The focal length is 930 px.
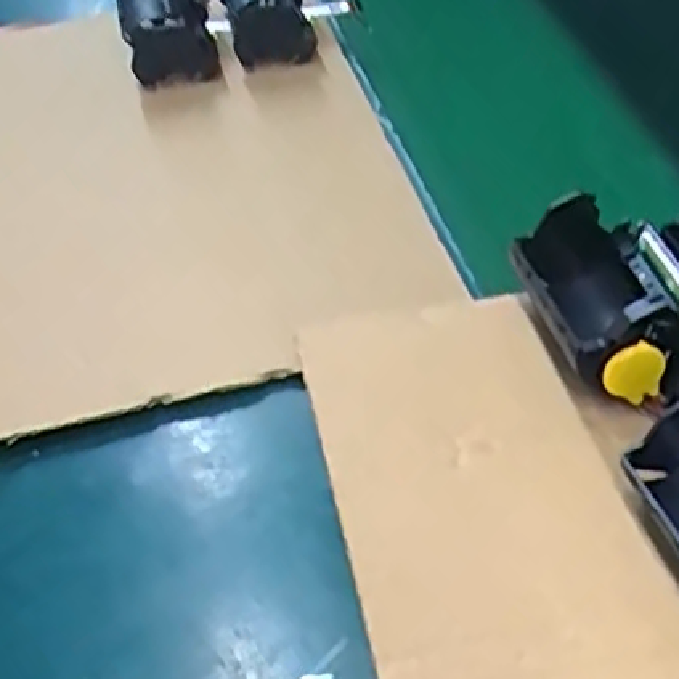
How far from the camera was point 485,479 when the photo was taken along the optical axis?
0.979ft

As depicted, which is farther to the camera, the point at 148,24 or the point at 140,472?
the point at 148,24

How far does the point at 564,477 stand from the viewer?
0.299m

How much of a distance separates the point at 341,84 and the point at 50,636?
31.3cm

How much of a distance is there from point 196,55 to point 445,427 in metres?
0.267

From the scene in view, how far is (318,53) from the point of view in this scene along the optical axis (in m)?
0.499

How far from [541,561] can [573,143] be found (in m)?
0.290

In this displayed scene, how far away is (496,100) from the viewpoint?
51.5 cm

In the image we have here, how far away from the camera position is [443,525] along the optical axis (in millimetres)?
285

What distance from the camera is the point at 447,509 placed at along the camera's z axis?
0.289 meters

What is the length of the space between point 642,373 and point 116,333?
30.5 cm

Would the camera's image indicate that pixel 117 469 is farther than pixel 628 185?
No

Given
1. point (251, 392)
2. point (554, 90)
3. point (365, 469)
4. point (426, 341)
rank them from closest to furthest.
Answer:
point (365, 469), point (426, 341), point (251, 392), point (554, 90)

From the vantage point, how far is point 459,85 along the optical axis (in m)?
0.518

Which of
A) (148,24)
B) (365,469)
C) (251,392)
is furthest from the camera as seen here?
(148,24)

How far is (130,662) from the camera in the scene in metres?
0.314

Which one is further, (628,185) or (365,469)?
(628,185)

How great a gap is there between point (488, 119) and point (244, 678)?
0.323 metres

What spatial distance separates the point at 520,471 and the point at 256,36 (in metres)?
0.292

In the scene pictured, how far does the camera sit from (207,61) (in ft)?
1.587

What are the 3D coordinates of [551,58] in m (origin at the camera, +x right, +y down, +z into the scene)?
(0.120, -0.160, 0.539)

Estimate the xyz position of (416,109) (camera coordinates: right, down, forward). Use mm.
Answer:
(41, -122, 499)

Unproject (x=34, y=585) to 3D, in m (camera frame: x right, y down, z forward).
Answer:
(-0.109, 0.088, 0.328)
